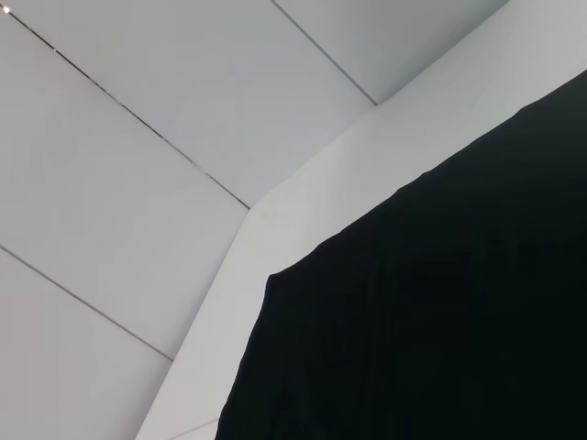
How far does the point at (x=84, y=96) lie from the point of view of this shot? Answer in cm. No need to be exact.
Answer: The camera is 107 centimeters from the point at (x=84, y=96).
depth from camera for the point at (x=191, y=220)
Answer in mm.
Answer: It's 1137 millimeters away.
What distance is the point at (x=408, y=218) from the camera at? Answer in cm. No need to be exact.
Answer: Approximately 62 centimeters.
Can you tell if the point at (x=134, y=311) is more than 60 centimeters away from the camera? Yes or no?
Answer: yes
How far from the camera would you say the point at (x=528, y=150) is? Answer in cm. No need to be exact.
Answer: It's roughly 52 centimeters from the lens.
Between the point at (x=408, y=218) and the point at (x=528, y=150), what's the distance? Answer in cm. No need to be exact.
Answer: About 15 centimeters, straight-line.
